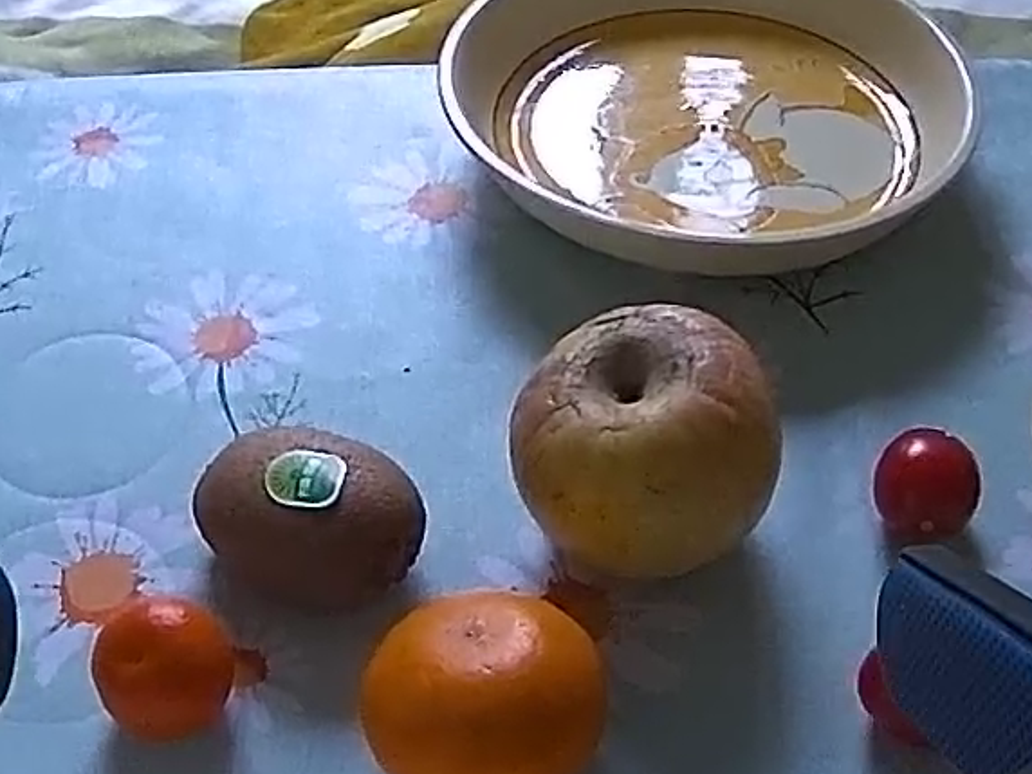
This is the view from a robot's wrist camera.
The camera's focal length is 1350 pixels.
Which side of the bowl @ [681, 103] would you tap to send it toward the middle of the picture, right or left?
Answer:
right
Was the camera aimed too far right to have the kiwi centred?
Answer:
yes
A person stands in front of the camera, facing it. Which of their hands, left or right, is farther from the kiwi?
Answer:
left
